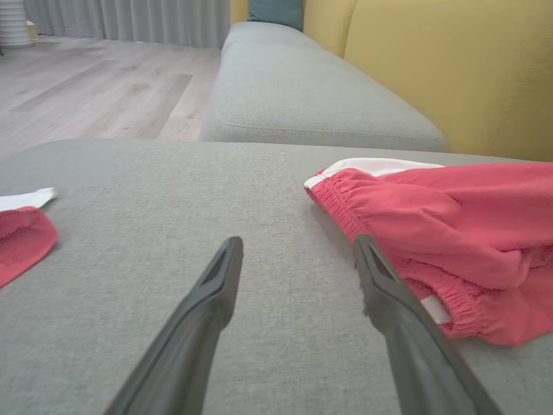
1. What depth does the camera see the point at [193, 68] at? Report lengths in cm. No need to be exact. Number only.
235
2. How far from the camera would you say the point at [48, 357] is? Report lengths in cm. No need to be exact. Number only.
15
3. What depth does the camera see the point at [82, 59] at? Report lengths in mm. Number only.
2318
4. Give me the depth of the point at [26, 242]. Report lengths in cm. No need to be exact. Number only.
21
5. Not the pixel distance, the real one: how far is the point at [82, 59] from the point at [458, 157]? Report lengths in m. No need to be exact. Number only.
2.85
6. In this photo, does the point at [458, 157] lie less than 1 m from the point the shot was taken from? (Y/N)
Y.
